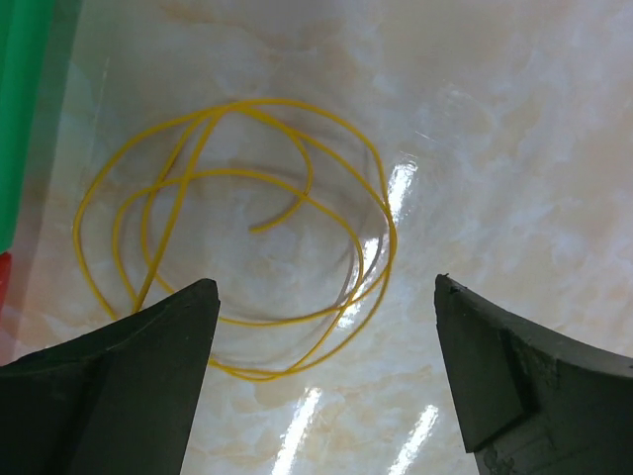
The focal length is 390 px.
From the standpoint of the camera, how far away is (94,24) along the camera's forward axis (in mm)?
127

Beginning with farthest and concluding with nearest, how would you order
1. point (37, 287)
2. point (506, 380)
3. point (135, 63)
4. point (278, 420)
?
point (278, 420)
point (37, 287)
point (135, 63)
point (506, 380)

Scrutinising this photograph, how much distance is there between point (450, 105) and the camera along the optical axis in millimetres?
158

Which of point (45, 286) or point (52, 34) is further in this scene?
point (45, 286)

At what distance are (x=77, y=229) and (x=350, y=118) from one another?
11.7 centimetres

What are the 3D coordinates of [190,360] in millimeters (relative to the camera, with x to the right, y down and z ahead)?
(-41, 38, 120)

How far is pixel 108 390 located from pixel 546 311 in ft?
0.698

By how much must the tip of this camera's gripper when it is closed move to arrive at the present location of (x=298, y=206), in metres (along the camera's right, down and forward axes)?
(-0.011, -0.032, 0.014)

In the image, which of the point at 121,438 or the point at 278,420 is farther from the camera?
the point at 278,420

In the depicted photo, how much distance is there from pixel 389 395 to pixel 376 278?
2.97 inches

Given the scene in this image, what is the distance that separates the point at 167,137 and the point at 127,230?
0.137ft

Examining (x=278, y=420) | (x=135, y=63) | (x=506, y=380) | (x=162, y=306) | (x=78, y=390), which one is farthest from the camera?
(x=278, y=420)

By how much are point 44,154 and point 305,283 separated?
11.3 centimetres

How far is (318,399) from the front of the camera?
20.6 centimetres

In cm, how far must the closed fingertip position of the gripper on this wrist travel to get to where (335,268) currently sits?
2.9

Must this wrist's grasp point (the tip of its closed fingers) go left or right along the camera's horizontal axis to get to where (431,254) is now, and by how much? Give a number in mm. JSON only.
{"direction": "right", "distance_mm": 51}

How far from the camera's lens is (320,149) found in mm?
156

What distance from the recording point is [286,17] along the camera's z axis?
5.35 inches

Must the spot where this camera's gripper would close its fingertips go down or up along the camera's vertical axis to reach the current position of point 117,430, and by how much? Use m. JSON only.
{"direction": "down", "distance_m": 0.021}

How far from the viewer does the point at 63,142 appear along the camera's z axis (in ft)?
0.456

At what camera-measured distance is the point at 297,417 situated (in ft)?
0.683

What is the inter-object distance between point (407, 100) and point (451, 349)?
0.096 metres

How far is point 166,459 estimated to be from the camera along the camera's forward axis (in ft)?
0.338

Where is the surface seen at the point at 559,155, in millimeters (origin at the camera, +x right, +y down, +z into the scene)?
(108, -37, 175)

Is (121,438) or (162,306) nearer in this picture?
(121,438)

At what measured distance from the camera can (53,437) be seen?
63mm

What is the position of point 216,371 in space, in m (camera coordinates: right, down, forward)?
(-0.052, 0.065, 0.188)
